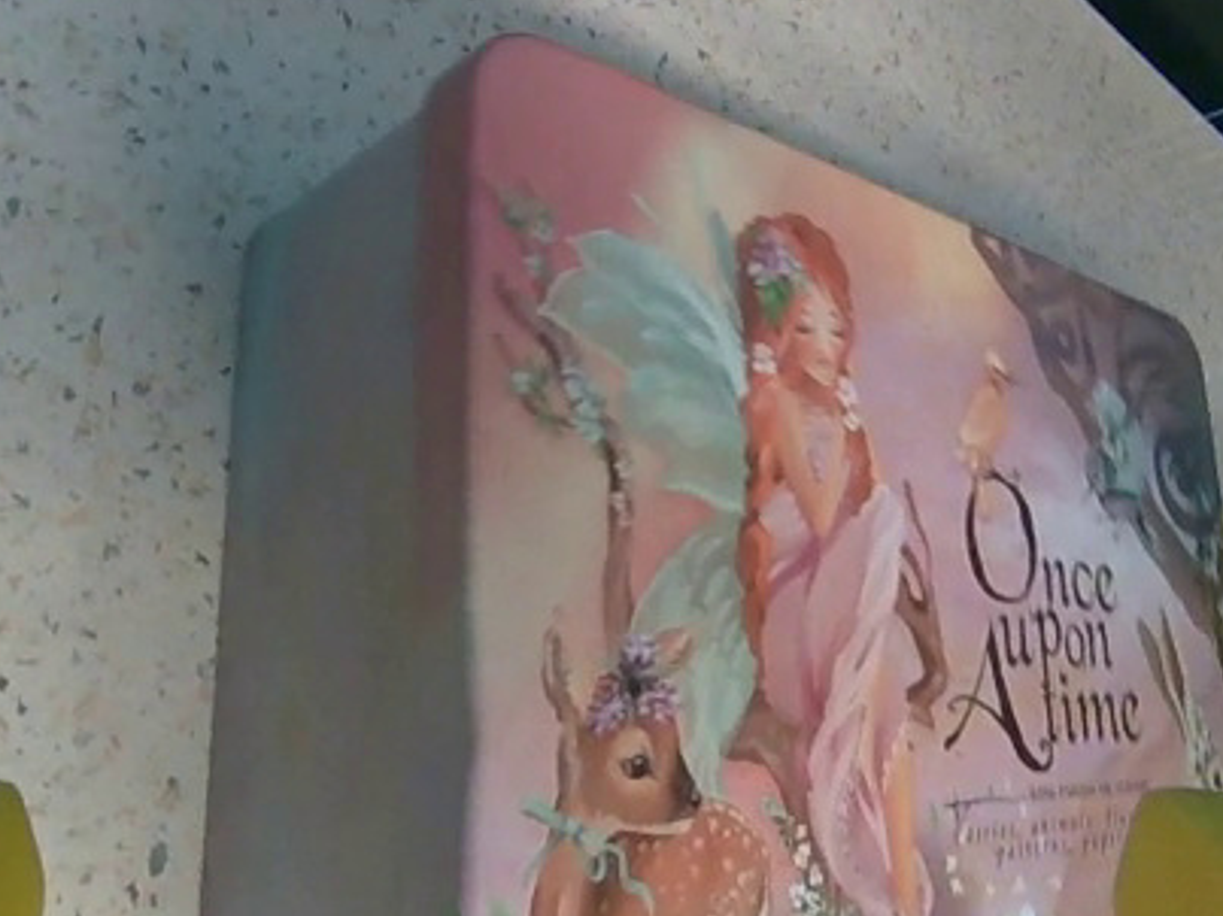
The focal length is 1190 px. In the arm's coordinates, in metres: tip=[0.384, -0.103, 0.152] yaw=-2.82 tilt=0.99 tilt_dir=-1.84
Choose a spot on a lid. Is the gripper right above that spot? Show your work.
Lid: pixel (805, 690)
Going straight down, the gripper lands at: (31, 803)
Offset right in the image ~ 0.094 m
Offset up in the image ~ 0.020 m
Image right, in the arm's axes = (cos(yaw), sin(yaw)) = (cos(-2.82), sin(-2.82)) = (-0.949, -0.316)
Image up, in the arm's axes = (-sin(yaw), cos(yaw)) = (0.316, -0.949)
Move = offset right * image right + offset up * image up = 0.094 * (-0.949, -0.316) + 0.020 * (0.316, -0.949) = (-0.083, -0.049) m
Goal = tip + move = (0.384, -0.103) + (-0.083, -0.049) = (0.301, -0.152) m
Distance to move = sqrt((-0.083)**2 + (-0.049)**2) = 0.096 m
Lined up (within 0.02 m)? 0.096 >= 0.02, so no
